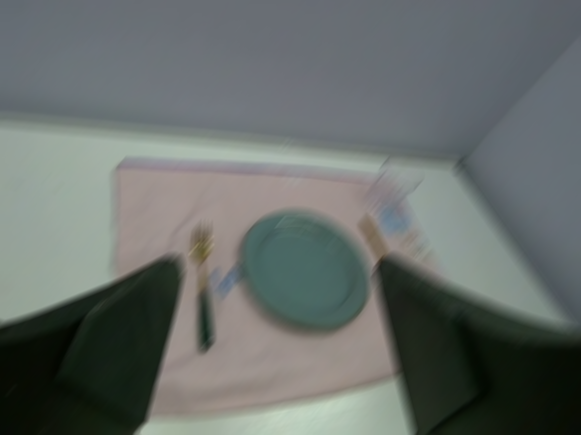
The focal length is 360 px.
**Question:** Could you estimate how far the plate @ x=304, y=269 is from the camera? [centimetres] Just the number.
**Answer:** 57.6

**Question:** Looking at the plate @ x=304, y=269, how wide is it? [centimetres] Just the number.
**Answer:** 21.9

